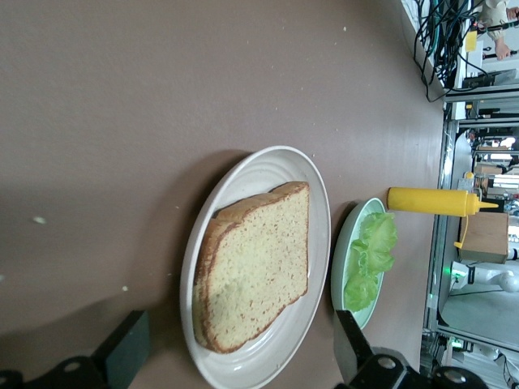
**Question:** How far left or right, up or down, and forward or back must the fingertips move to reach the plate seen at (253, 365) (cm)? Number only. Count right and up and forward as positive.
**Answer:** (0.2, -9.4, 10.3)

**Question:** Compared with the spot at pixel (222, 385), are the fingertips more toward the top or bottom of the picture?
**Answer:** top

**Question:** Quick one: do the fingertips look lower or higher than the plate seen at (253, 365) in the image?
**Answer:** higher

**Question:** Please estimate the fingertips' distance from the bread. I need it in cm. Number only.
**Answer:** 7.2

